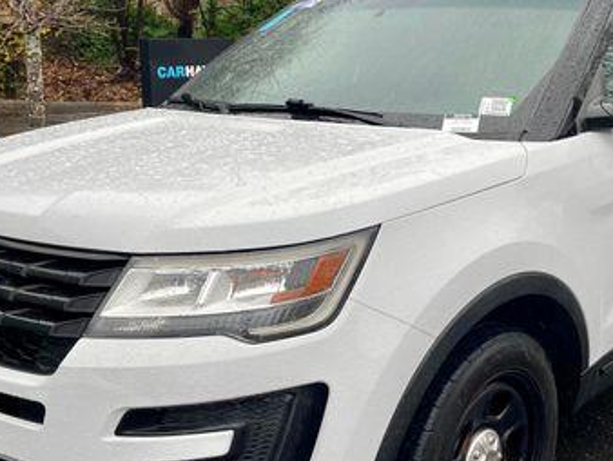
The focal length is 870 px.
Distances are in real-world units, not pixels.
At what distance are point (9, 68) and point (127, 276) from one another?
51.4ft

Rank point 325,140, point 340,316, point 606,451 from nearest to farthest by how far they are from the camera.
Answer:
point 340,316 → point 325,140 → point 606,451

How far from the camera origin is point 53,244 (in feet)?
6.71

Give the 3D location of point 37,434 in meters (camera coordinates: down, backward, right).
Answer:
(0.46, -1.99, -0.61)

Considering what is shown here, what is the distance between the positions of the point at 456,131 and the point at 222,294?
104 centimetres

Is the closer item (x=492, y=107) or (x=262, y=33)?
(x=492, y=107)

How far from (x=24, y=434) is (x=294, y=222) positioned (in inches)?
30.9

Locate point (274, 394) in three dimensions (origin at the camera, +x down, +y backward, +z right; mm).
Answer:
(362, -1909, -69)

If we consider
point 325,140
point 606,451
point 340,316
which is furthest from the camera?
point 606,451

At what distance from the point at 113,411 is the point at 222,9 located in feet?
64.6

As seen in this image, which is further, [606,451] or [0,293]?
[606,451]

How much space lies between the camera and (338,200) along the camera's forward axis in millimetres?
2034

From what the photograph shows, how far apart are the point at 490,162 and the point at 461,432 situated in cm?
76

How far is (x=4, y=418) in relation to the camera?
2.05m

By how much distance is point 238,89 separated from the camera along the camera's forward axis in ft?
10.9

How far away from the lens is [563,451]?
3.41 meters

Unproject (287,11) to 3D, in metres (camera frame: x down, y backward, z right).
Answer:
(-0.96, -3.83, -0.08)

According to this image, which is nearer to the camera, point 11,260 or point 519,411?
point 11,260

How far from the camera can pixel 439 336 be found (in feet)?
7.04

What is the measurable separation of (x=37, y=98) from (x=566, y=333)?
19.4 ft

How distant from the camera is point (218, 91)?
11.1 ft

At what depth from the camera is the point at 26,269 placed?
6.77 ft

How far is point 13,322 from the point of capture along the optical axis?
2.04 meters
